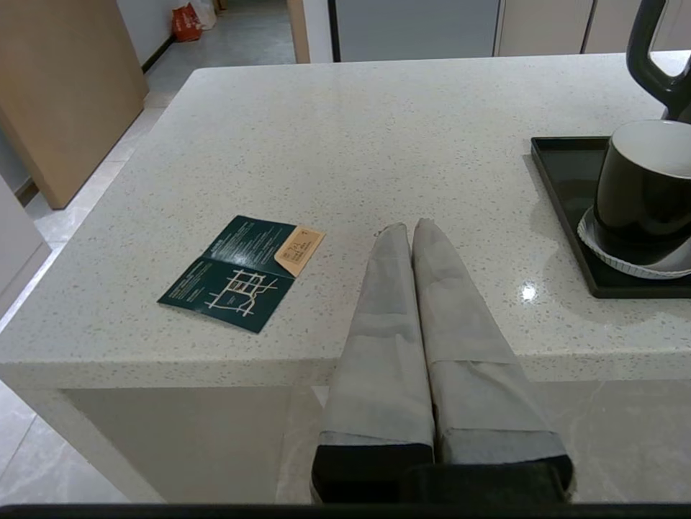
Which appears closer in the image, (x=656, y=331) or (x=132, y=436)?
(x=656, y=331)

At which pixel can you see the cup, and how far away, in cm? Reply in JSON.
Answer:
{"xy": [655, 188], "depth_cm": 32.6}

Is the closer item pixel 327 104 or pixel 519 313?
pixel 519 313

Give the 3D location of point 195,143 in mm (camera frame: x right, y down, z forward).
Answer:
(-190, -148, 605)

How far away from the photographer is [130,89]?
2618 millimetres

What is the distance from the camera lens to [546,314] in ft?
1.19

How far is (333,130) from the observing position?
61.4 cm

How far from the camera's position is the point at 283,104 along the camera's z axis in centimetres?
68.3

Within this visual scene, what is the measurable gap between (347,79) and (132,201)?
15.56 inches

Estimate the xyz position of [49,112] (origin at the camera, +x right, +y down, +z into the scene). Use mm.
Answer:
(-1204, -596, 1954)

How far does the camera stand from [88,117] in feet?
7.29

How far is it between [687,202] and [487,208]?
0.582 feet

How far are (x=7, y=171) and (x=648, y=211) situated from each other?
7.131 ft

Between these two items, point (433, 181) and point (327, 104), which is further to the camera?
point (327, 104)

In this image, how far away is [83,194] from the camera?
2.12 metres

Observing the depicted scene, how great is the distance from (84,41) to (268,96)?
198.3 centimetres

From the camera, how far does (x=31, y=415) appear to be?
130.2 centimetres

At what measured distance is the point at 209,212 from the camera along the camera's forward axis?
1.607 feet
